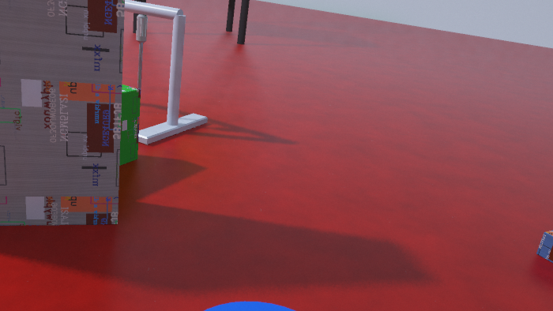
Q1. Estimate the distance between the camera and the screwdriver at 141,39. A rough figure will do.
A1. 0.74 metres

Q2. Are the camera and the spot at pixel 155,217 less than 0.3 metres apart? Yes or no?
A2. no

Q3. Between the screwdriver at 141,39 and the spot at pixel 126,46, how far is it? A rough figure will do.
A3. 0.78 metres

